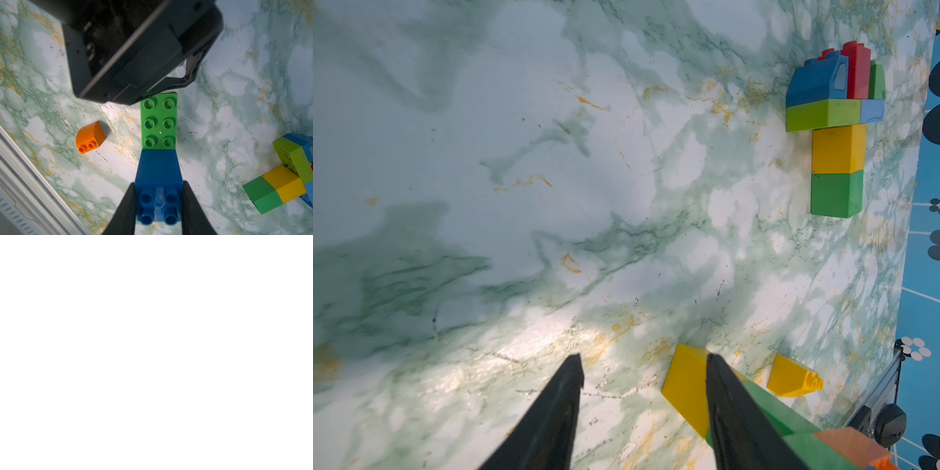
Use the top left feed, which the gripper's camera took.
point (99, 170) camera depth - 23 centimetres
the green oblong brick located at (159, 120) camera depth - 11 centimetres
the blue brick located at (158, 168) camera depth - 9 centimetres
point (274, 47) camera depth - 19 centimetres
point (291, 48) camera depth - 19 centimetres
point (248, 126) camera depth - 22 centimetres
